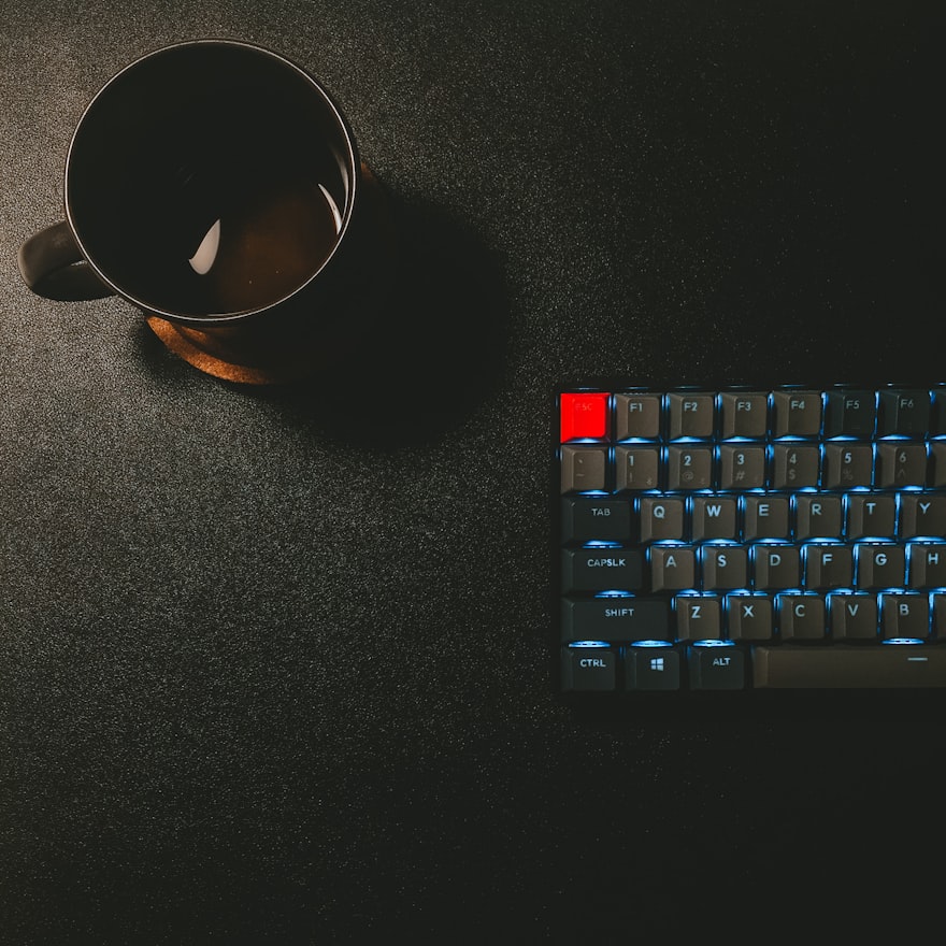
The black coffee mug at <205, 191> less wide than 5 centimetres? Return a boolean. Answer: False
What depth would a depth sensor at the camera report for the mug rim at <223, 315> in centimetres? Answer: 37.0
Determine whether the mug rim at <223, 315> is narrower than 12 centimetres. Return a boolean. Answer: True
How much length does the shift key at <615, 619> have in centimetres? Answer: 3.9
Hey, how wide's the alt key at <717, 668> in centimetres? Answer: 2.0
